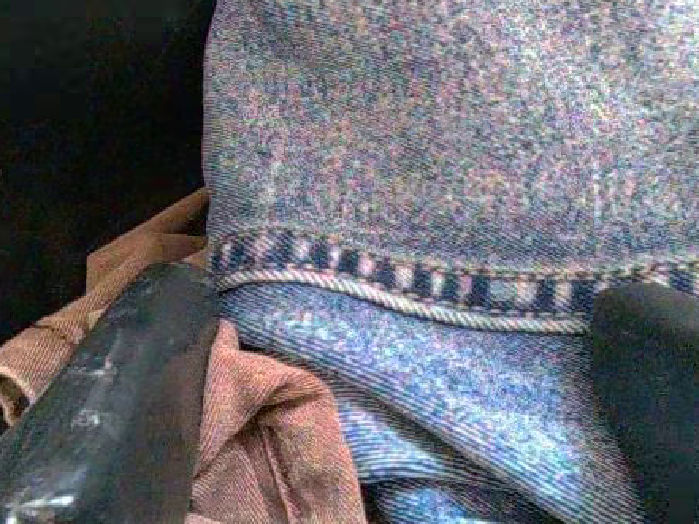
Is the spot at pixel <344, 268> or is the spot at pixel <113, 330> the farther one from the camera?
The spot at pixel <344, 268> is further.
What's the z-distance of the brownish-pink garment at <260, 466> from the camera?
3.6 inches or so.
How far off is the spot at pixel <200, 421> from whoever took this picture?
3.4 inches, roughly.
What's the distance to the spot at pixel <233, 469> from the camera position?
Close to 3.6 inches.
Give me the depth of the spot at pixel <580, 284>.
Close to 4.0 inches.
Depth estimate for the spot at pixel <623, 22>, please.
About 3.9 inches.
